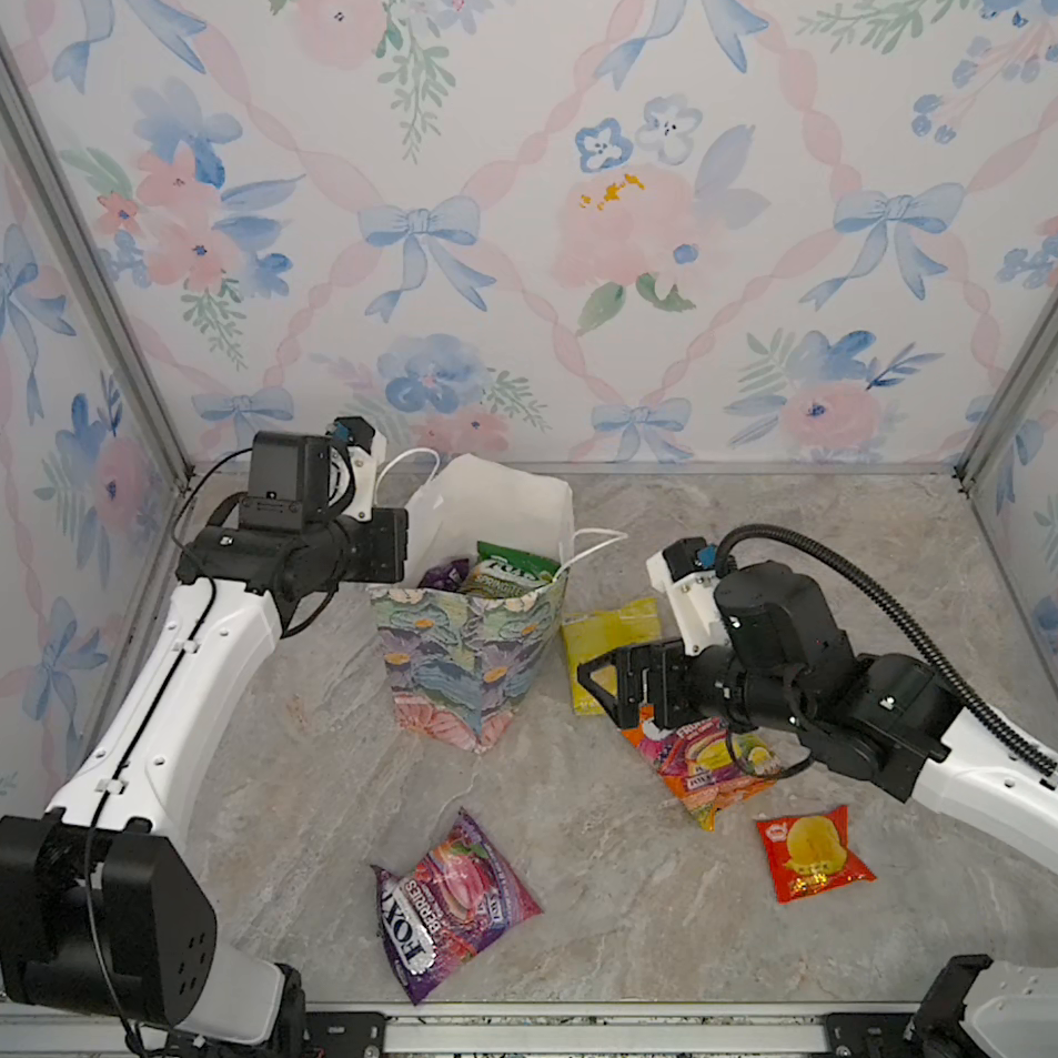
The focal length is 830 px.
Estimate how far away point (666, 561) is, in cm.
68.0
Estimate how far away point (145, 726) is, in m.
0.472
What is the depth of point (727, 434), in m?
1.222
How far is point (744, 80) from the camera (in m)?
0.860
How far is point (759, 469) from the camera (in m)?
1.244
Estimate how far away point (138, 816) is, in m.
0.434
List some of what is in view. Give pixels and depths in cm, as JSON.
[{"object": "floral paper gift bag", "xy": [460, 668], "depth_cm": 84.6}, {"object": "green Fox's lemon bag", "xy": [497, 567], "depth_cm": 96.2}]
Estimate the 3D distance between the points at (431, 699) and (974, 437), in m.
0.888
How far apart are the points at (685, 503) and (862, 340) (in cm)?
31.7
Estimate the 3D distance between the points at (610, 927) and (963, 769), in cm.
45.8
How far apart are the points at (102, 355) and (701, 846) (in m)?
0.941
